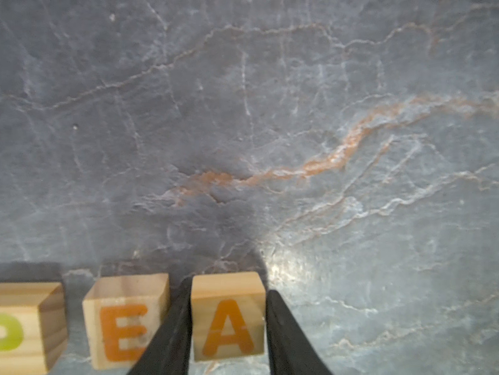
Should the end effector go left or right so it's aligned with the block at (7, 319)? Left
